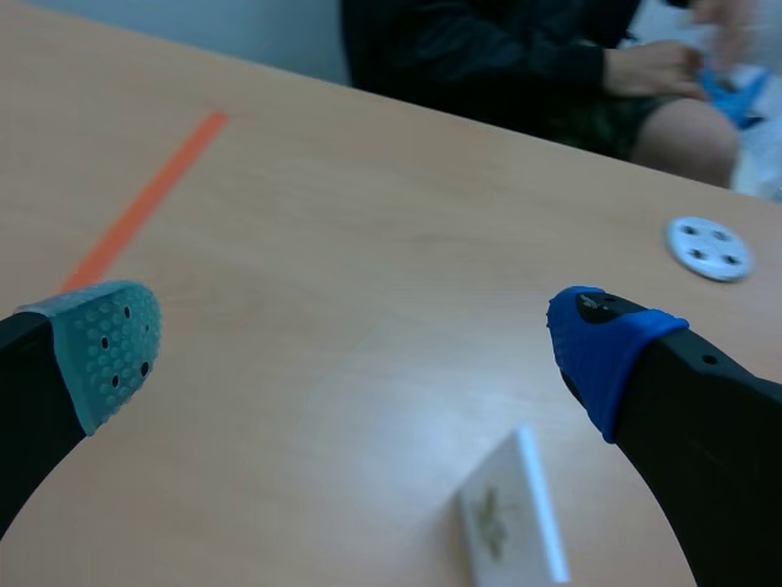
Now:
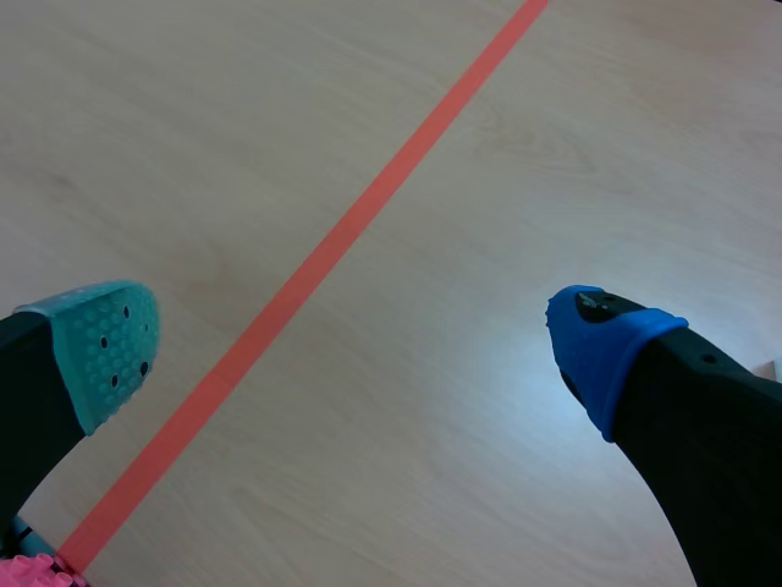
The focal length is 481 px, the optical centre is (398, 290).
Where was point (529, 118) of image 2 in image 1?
[192, 257]
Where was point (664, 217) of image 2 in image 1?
[341, 343]
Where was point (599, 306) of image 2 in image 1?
on the gripper
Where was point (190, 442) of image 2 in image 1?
out of view
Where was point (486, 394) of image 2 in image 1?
out of view
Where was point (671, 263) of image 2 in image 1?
[351, 396]
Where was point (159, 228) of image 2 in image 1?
out of view
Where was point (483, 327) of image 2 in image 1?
[123, 543]
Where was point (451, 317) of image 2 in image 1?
[78, 543]
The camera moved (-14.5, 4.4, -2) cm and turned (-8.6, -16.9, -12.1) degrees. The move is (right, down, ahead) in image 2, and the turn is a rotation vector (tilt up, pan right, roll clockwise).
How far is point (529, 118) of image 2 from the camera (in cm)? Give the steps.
In image 1: (192, 257)
Lens distortion: small
With the camera's turn undone = (192, 257) rotated by (8.6, 16.9, 12.1) degrees = (359, 162)
Shift in x = 359 - 529 = -170 px
Pixels from centre = 359 - 398 = -39 px
Depth = (focal length × move right - pixels from centre × move ahead) / shift = (481 × (-14.5) - (-39) × (-2)) / (-170) = (-6974.5 - 78) / (-170) = -7052.5 / (-170) = 41.5 cm
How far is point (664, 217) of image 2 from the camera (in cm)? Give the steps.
In image 1: (341, 343)
Lens distortion: small
With the camera's turn undone = (341, 343) rotated by (8.6, 16.9, 12.1) degrees = (481, 273)
Shift in x = 481 - 664 = -183 px
Pixels from centre = 481 - 398 = 83 px
Depth = (focal length × move right - pixels from centre × move ahead) / shift = (481 × (-14.5) - 83 × (-2)) / (-183) = (-6974.5 - (-166)) / (-183) = -6808.5 / (-183) = 37.2 cm
